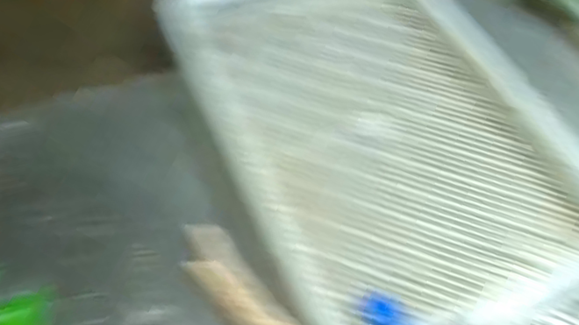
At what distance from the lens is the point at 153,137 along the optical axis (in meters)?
0.852

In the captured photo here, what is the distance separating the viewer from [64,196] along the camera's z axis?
0.807 metres

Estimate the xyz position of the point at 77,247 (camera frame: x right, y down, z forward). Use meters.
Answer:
(-0.273, 0.109, 0.807)

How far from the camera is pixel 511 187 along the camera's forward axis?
80.9cm

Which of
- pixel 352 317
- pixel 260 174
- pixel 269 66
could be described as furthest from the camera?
pixel 269 66

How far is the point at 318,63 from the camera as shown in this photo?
92.1cm

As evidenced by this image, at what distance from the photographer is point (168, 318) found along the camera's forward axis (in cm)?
68.2

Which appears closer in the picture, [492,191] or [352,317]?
[352,317]

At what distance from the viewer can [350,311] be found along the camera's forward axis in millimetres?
655

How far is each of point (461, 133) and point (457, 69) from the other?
110 mm

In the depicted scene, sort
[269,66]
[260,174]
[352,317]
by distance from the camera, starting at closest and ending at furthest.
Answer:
[352,317] → [260,174] → [269,66]

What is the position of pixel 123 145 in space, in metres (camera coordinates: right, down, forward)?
(-0.225, -0.023, 0.840)

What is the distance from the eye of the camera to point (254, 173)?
30.14 inches

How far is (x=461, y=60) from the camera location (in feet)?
3.030

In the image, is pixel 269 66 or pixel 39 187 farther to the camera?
pixel 269 66

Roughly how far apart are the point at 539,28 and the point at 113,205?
0.674 meters

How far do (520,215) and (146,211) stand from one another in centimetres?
48.6

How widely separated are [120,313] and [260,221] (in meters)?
0.184

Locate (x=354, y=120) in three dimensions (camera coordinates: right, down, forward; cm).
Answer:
(9.4, -6.1, 89.4)

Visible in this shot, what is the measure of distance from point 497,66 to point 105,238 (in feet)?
1.981

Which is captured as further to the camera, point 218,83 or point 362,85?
point 362,85

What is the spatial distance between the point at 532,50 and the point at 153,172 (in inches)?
22.67

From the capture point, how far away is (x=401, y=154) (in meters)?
0.867
